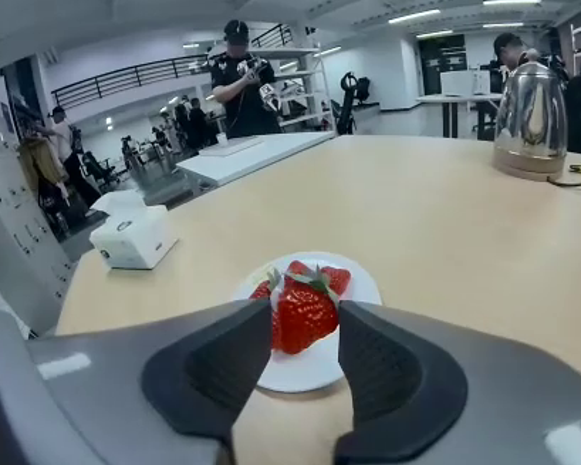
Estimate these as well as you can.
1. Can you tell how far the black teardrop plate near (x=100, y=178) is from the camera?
Not in frame.
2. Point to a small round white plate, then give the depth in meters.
(x=296, y=369), 0.16 meters
